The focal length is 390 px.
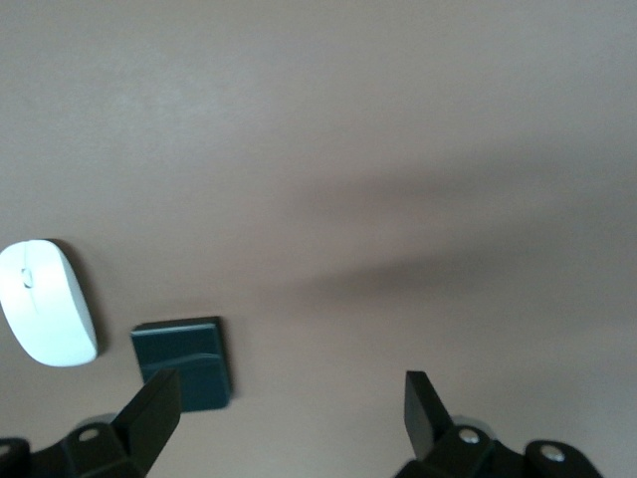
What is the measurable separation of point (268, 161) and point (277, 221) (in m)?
0.047

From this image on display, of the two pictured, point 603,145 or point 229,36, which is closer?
point 229,36

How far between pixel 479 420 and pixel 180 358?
0.906 ft

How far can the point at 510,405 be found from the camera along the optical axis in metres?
0.351

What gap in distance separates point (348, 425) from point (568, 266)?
0.781 feet

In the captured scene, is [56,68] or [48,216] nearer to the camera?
[56,68]

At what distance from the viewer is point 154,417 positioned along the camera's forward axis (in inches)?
5.00

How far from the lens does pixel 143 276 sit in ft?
1.051

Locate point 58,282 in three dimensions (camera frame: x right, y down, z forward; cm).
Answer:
(-20.7, 3.3, 30.1)

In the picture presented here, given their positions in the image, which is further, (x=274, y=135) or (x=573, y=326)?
(x=573, y=326)

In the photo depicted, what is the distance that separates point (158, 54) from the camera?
0.275 metres

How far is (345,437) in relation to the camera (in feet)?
1.182

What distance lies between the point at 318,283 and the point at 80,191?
0.203 metres

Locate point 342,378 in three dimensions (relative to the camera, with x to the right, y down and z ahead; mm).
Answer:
(20, 124, 344)

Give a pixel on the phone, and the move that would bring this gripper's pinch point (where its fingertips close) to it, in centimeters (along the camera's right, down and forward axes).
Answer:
(184, 359), offset (-10.5, 4.1, 16.1)

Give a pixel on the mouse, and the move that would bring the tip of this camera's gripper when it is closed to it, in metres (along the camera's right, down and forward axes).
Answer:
[45, 304], offset (-0.208, -0.009, 0.140)

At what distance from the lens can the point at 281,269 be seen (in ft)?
1.043

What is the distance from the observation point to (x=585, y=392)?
34.7 cm

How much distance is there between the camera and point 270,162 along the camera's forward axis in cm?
29.6
